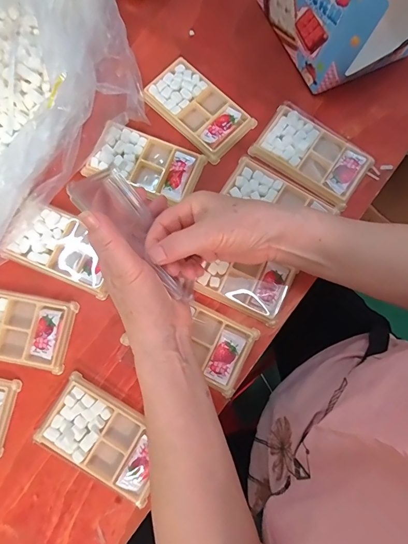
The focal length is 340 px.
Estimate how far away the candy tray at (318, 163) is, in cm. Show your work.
Edge pixels: (267, 125), (357, 186)
Actual size ≈ 13.6 cm
Apparent size = √((357 - 267)² + (186 - 125)²) = 109 px
Distance = focal length × actual size / apparent size = 340 × 13.6 / 109 = 42.4 cm
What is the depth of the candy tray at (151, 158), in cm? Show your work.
Edge pixels: (92, 153), (195, 185)
Actual size ≈ 13.3 cm
Apparent size = √((195 - 92)² + (185 - 153)²) = 108 px
Distance = focal length × actual size / apparent size = 340 × 13.3 / 108 = 41.9 cm
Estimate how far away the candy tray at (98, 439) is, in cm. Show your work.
Edge pixels: (37, 430), (147, 500)
Actual size ≈ 14.1 cm
Apparent size = √((147 - 37)² + (500 - 430)²) = 130 px
Distance = focal length × actual size / apparent size = 340 × 14.1 / 130 = 36.9 cm
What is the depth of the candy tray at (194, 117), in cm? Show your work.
Edge pixels: (161, 72), (235, 143)
Actual size ≈ 13.2 cm
Apparent size = √((235 - 161)² + (143 - 72)²) = 103 px
Distance = focal length × actual size / apparent size = 340 × 13.2 / 103 = 43.6 cm
